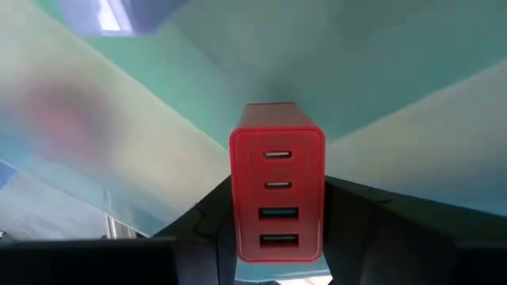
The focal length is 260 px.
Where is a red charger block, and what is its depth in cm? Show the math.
Position in the image: (276, 178)
Edge pixels: (231, 183), (325, 183)
Span in the image = 325 − 231 = 94 px
Real span ≈ 2.8 cm
Depth = focal length × real span ÷ span in the image = 260 × 2.8 ÷ 94 = 7.7 cm
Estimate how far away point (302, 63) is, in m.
0.11
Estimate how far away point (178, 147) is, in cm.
18.1
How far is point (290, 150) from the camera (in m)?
0.07
